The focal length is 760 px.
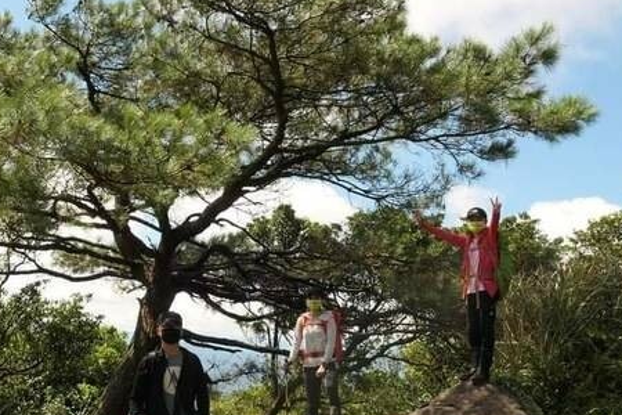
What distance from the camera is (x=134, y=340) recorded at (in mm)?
8011

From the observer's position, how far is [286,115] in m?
7.65

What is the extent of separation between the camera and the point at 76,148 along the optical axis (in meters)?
5.61

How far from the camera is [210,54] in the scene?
302 inches

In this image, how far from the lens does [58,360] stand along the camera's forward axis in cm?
1012

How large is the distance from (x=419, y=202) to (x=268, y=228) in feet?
7.63

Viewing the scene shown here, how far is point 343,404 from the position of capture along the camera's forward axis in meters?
9.24

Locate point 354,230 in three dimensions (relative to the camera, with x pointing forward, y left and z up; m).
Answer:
(8.91, -0.49, -0.27)

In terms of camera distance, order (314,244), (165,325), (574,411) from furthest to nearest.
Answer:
(314,244) > (574,411) > (165,325)

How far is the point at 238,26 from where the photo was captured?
7030 mm

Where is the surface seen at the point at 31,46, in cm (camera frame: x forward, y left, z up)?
(806, 304, 176)

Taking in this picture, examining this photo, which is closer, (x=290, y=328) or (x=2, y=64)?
(x=2, y=64)

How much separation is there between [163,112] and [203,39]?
1.70 m

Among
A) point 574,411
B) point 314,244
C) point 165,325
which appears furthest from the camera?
point 314,244

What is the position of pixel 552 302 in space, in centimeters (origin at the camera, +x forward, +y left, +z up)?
(792, -240, -96)

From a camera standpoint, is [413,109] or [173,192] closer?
[173,192]

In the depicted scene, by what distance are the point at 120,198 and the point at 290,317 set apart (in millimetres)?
3098

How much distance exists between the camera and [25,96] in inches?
221

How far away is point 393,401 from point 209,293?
2530 millimetres

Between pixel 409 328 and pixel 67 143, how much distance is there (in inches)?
177

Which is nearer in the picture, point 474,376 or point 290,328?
point 474,376

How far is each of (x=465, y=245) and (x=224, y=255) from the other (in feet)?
9.26

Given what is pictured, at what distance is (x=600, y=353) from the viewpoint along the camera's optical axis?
7.57 metres
